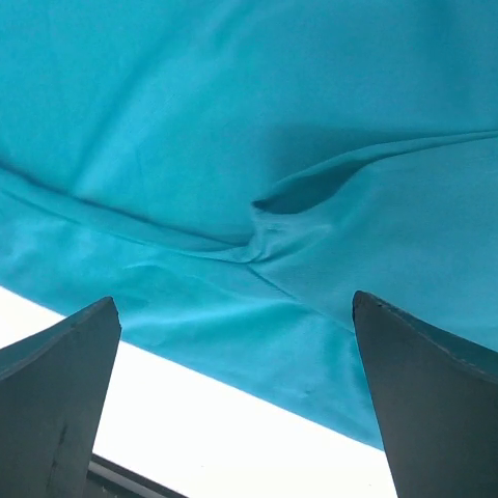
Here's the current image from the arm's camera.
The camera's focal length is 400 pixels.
<question>What depth would a depth sensor at the camera report for the teal cloth at pixel [221, 165] (inches)?</question>
<answer>9.9 inches.</answer>
<question>What is the lateral distance, with direction, from the gripper tips to the teal cloth at pixel [221, 165] (inches)?</question>
<answer>Left 0.4 inches.</answer>
